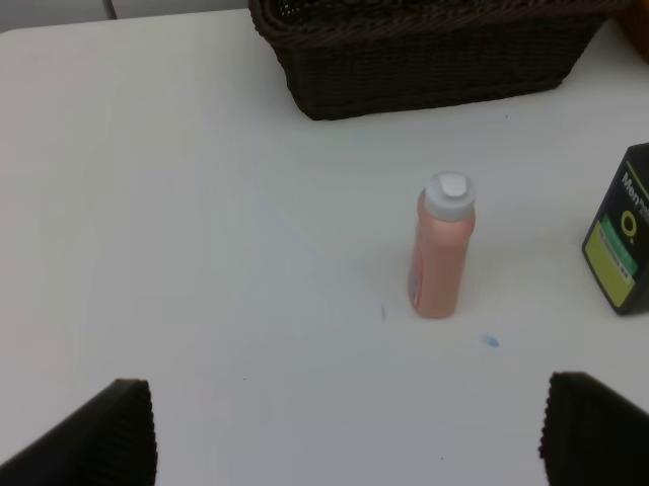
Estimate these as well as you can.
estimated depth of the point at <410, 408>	380 mm
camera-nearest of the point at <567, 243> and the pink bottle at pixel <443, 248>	The pink bottle at pixel <443, 248>
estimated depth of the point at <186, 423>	381 mm
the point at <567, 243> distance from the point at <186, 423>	299 mm
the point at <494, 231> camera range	473 mm
